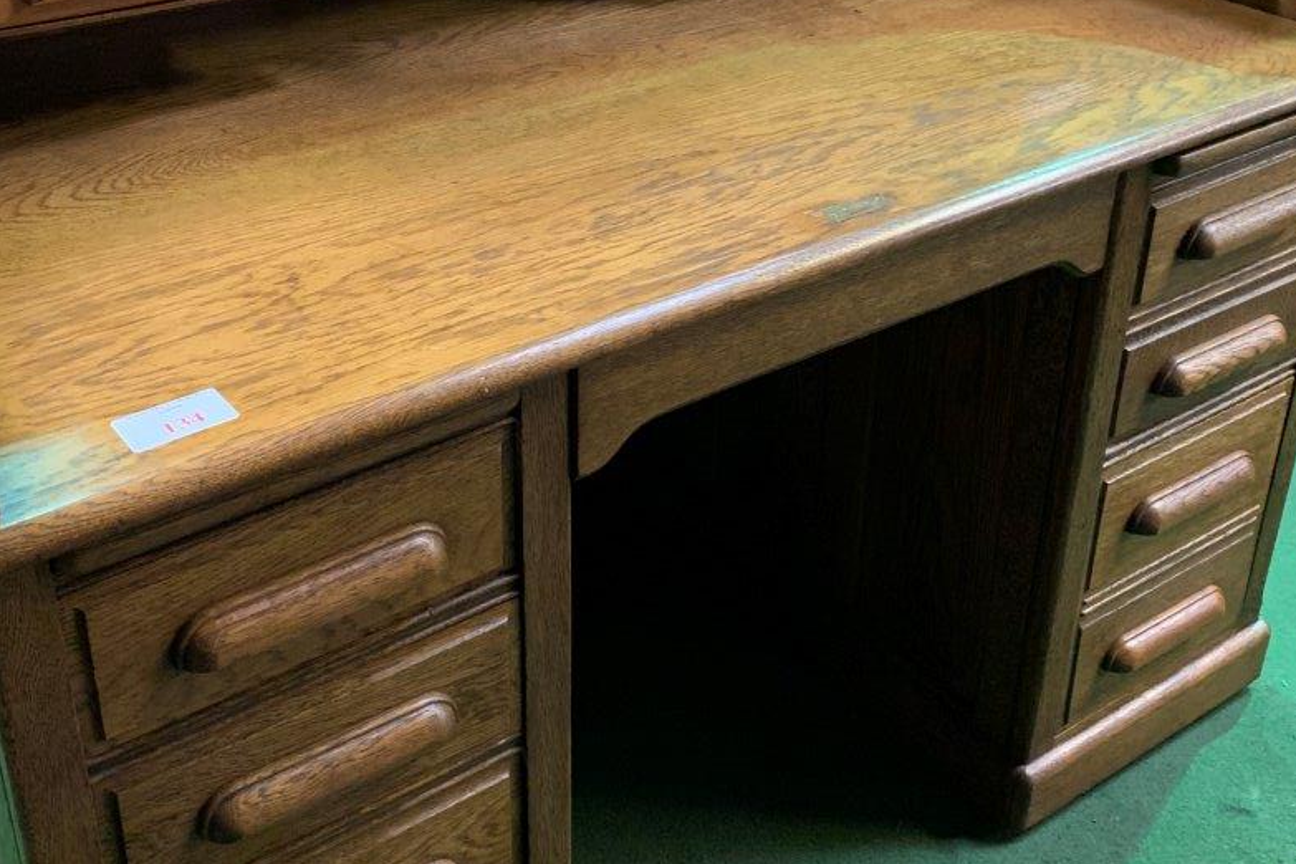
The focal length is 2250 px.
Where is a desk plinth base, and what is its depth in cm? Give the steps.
Location: (1132, 729)
Opposite edges: (1005, 813), (1268, 639)
Size in the image = sqrt((1268 - 1005)^2 + (813 - 639)^2) = 315 px
Real size ≈ 32.6 cm
Distance = focal length * real size / size in the image = 2250 * 32.6 / 315 = 232.9 cm
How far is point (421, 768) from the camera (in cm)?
173.3
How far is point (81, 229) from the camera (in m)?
1.731
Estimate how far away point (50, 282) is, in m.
1.656
